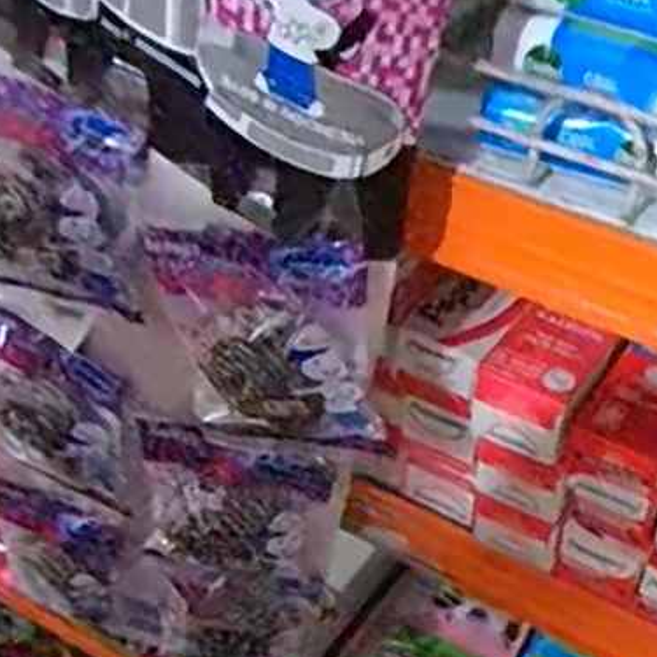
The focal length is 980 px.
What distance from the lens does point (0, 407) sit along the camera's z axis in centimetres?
53.7

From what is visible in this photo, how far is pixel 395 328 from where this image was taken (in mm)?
475

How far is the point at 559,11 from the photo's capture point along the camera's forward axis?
373 mm

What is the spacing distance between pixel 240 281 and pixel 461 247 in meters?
0.090

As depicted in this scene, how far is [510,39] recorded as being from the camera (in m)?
0.388

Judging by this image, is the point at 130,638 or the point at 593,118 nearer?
the point at 593,118

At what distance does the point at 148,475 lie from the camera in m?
0.498

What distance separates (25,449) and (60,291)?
11.3cm

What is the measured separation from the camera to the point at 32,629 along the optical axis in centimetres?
112.7

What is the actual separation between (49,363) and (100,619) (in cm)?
19.2

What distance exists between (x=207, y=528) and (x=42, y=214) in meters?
0.162

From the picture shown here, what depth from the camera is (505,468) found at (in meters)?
0.461

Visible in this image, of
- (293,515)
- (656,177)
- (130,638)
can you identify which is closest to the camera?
(656,177)

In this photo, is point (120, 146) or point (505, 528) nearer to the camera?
point (120, 146)

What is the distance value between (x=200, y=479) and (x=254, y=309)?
12.5 centimetres

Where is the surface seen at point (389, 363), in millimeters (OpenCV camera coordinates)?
(30, 18, 479)

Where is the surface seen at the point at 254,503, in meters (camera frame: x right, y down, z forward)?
(-0.035, 0.085, 0.472)

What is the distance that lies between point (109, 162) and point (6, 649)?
88.4cm

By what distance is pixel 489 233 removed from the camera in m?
0.398

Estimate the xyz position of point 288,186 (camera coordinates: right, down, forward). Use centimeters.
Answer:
(-1.3, -5.1, 37.7)

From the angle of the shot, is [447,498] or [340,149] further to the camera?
[447,498]

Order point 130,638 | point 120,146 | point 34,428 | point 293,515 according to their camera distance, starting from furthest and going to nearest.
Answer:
point 130,638 → point 34,428 → point 293,515 → point 120,146

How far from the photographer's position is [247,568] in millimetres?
491
